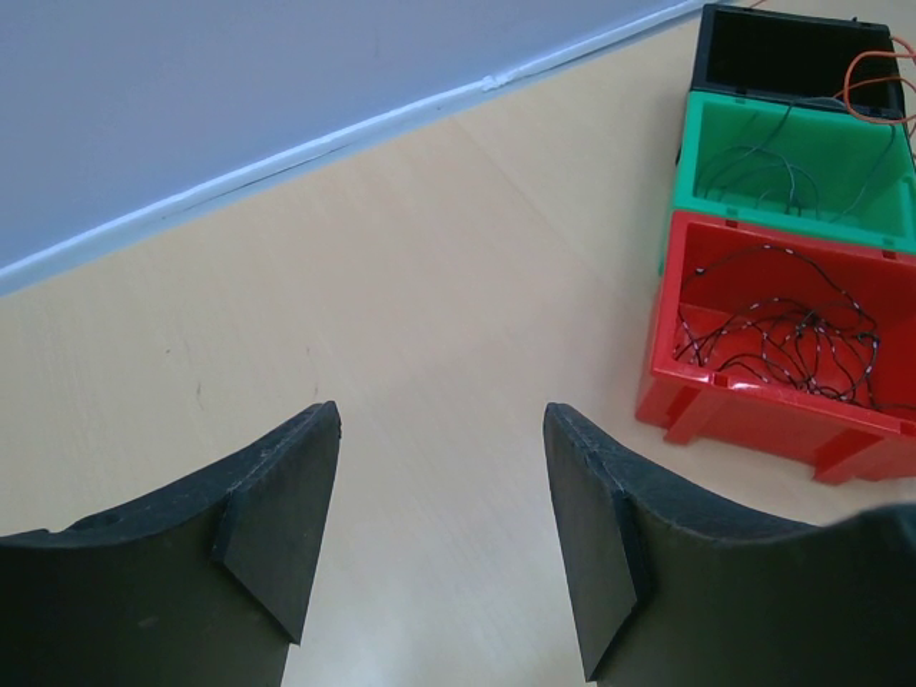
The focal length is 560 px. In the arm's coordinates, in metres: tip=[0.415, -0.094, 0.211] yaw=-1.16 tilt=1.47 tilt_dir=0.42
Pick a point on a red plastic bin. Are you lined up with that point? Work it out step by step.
Red plastic bin: at (848, 440)
Spot straight below the gripper: (469, 572)
Gap right in the picture ≈ 0.202 m
Gap up in the picture ≈ 0.053 m
Picture right, in the arm's axes = (cos(yaw), sin(yaw)) = (cos(-1.16), sin(-1.16)) = (0.399, -0.917)
Picture up, in the arm's axes = (-sin(yaw), cos(yaw)) = (0.917, 0.399)
Move = gap right × picture right + gap up × picture up = 0.202 × (0.399, -0.917) + 0.053 × (0.917, 0.399) = (0.129, -0.164) m
Target = tip + move = (0.415, -0.094) + (0.129, -0.164) = (0.544, -0.258) m
Length of the move = √(0.129² + (-0.164)²) = 0.209 m
Lined up (within 0.02 m)? 0.209 ≥ 0.02, so no
